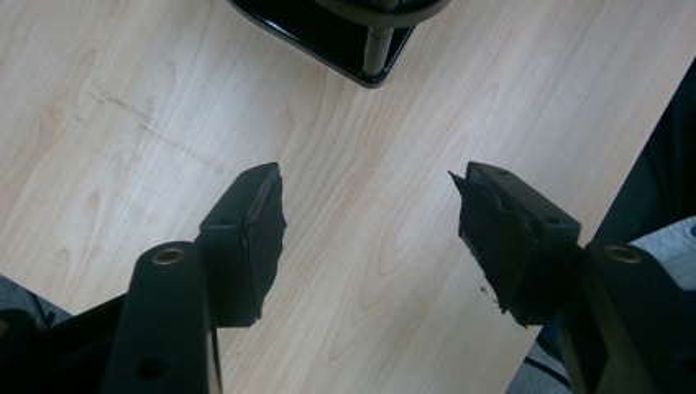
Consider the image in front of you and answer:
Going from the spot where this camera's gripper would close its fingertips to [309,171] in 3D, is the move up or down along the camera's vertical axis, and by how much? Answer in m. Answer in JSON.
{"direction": "up", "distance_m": 0.027}

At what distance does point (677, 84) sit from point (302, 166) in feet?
0.99

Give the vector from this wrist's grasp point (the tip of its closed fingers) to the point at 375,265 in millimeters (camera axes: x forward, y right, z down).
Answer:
(162, 11, 45)

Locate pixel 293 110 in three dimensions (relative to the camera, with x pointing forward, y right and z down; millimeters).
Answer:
(276, -43, -67)

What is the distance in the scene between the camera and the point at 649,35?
281mm

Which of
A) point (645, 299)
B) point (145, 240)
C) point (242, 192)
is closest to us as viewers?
point (645, 299)

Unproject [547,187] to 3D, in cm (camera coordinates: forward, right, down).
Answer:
(27.7, 15.6, -0.7)

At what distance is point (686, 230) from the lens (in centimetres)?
31.2

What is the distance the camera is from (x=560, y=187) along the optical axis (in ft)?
0.91

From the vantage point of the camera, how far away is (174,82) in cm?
27.5

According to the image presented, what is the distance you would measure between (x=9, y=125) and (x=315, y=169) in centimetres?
23.9

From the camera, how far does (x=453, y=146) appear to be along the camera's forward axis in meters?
0.28

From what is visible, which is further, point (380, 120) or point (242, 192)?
point (380, 120)

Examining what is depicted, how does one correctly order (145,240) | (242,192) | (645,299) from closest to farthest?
1. (645,299)
2. (242,192)
3. (145,240)

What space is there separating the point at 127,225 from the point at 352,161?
18.1 cm

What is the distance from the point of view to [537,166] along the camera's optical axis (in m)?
0.28

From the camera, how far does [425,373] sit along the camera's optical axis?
0.903 feet

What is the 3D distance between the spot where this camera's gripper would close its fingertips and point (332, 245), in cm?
16.6

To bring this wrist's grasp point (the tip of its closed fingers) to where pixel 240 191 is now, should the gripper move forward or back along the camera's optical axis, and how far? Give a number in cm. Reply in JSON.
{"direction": "back", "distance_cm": 2.3}

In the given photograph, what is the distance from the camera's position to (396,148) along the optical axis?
0.906 ft

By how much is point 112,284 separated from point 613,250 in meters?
0.32

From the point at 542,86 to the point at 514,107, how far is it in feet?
0.09

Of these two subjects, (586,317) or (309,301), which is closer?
(586,317)

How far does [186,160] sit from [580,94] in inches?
12.31

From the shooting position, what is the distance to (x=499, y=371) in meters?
0.28

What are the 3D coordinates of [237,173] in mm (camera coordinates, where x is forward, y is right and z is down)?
(274, -86, -19)
